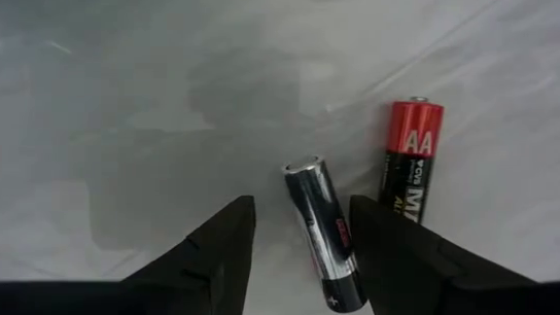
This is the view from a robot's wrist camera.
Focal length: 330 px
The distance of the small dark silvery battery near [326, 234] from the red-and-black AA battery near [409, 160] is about 3.3 centimeters.
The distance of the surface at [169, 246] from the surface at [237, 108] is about 5.2 centimeters.
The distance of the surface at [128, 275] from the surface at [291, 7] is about 10.4 centimeters.
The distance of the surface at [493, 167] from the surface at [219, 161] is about 9.7 centimeters.
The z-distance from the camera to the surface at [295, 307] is 12.4 centimeters.
